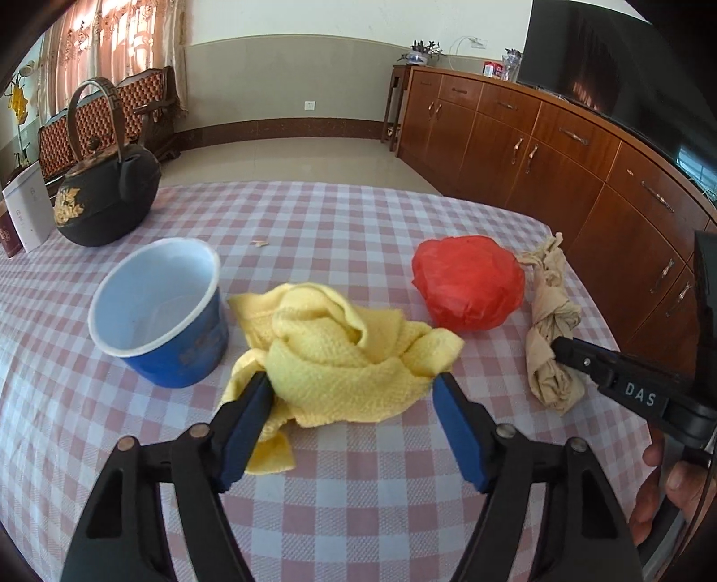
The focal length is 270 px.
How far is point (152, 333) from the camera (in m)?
0.151
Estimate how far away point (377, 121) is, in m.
2.069
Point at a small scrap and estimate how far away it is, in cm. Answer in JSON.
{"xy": [259, 243], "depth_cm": 22.3}
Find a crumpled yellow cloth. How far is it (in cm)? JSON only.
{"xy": [341, 357], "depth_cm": 9.8}
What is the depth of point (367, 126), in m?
2.101
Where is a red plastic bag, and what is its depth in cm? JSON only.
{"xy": [468, 287], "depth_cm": 14.1}
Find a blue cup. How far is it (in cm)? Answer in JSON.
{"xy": [157, 313], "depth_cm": 16.3}
